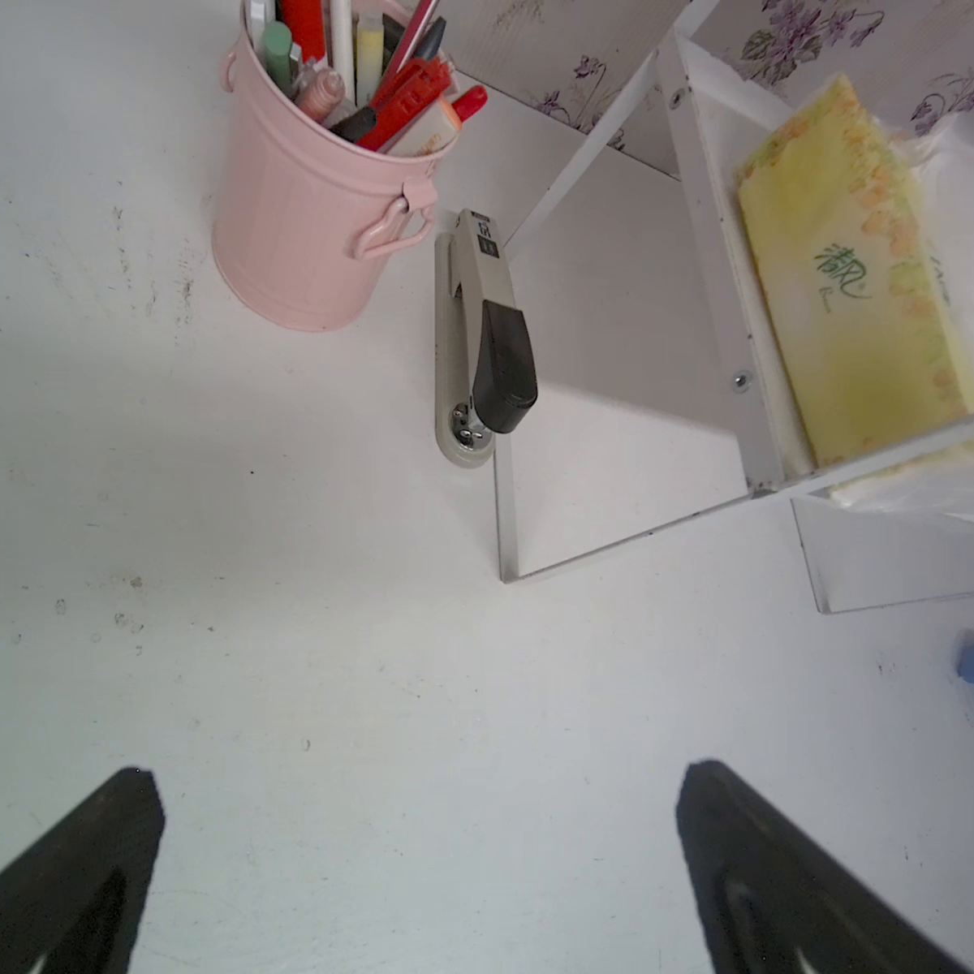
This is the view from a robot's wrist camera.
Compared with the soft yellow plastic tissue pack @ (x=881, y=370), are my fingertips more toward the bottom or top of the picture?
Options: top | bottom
bottom

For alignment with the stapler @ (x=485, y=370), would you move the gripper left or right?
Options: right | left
right

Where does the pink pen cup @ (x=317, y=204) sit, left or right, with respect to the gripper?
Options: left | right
left

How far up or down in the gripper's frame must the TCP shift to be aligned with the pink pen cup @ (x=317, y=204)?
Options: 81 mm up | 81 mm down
81 mm up

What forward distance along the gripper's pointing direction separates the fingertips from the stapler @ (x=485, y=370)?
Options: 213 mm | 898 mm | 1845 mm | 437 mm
213 mm

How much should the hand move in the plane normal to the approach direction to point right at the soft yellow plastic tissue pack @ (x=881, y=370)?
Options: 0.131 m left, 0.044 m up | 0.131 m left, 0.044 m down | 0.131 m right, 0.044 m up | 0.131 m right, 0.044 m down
0.131 m right, 0.044 m up

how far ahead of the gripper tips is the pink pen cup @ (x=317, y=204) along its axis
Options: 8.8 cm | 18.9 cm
18.9 cm

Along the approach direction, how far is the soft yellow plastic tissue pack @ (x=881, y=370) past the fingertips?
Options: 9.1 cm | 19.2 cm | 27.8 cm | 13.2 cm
9.1 cm

